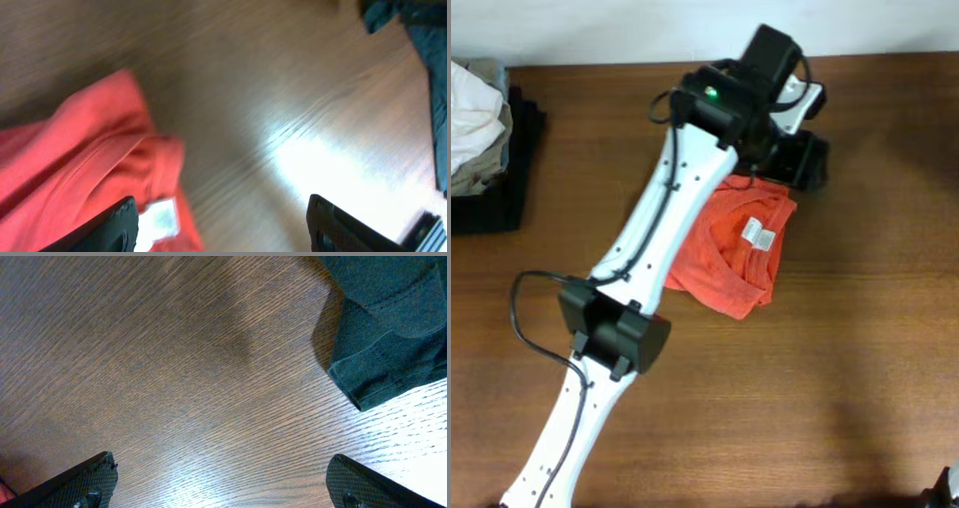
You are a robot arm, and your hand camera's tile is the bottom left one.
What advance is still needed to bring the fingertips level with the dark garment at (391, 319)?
About 1.1 inches
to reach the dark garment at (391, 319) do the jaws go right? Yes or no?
Yes
